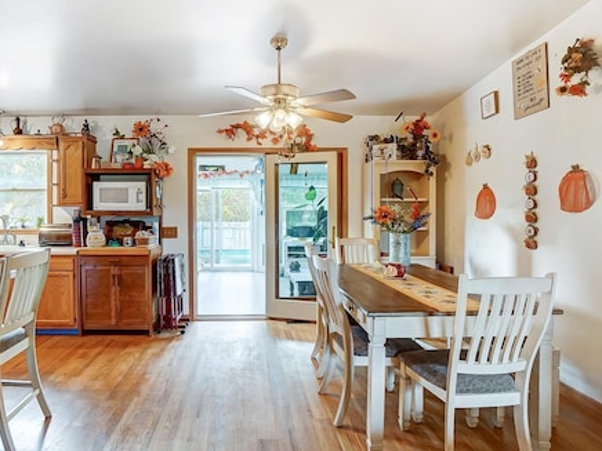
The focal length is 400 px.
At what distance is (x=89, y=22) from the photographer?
2.31m

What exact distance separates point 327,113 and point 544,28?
1.49m

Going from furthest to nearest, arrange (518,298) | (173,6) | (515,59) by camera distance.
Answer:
(515,59)
(173,6)
(518,298)

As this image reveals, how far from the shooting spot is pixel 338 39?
2.71m

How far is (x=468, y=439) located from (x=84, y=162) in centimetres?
402

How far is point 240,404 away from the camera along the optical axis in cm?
255

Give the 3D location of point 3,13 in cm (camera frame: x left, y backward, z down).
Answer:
(173, -214, -123)

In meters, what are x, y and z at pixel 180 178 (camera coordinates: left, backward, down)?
(1.37, -4.41, -0.53)

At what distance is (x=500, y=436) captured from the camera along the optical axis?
2.33 meters

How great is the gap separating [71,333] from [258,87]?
2.99m

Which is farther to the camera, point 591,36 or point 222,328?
point 222,328

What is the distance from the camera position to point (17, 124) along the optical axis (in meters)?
4.11

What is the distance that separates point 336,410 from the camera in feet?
8.28

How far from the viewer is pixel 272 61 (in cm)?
299

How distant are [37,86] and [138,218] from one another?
1.64m

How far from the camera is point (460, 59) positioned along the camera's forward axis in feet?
10.5

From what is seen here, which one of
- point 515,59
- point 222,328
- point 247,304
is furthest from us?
point 247,304

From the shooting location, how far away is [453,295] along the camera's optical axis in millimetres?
2359

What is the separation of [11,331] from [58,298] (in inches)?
76.1

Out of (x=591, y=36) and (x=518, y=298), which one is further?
(x=591, y=36)

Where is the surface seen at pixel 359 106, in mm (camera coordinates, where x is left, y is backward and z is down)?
(-600, -4315, -1261)

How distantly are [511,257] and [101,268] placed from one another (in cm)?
363

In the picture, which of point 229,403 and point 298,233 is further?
point 298,233
